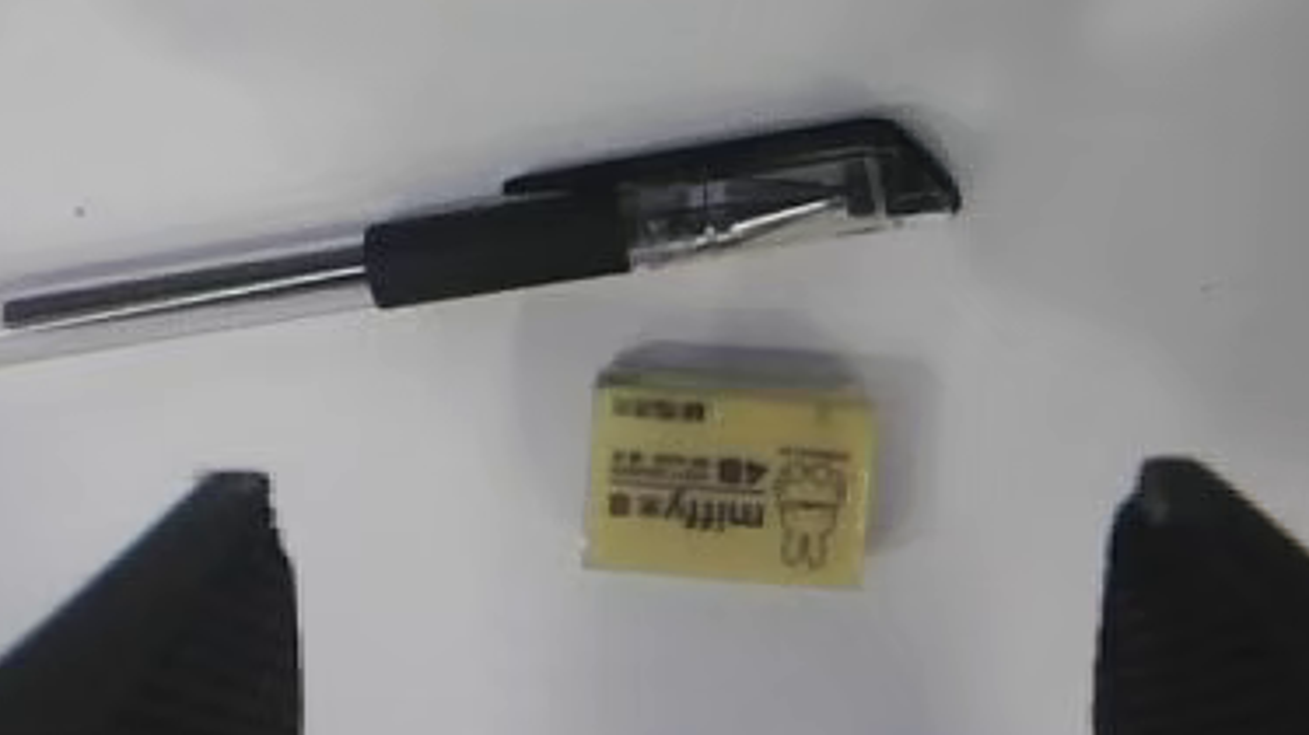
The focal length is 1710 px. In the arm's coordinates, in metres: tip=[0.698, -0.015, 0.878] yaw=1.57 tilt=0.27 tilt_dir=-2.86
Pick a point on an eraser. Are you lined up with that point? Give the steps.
Eraser: pixel (733, 470)
Spot straight below the gripper: (727, 261)
Error right in the picture ≈ 0.001 m
Error up in the picture ≈ -0.022 m
Picture right, in the arm's axes = (cos(yaw), sin(yaw)) = (cos(1.57), sin(1.57)) = (0.001, 1.000)
Picture up, in the arm's axes = (-sin(yaw), cos(yaw)) = (-1.000, 0.001)
Move = error right × picture right + error up × picture up = 0.001 × (0.001, 1.000) + (-0.022) × (-1.000, 0.001) = (0.022, 0.001) m
Goal = tip + move = (0.698, -0.015) + (0.022, 0.001) = (0.720, -0.014) m
Distance to move = √(0.022² + 0.001²) = 0.022 m
Lined up (within 0.02 m)? 0.022 ≥ 0.02, so no
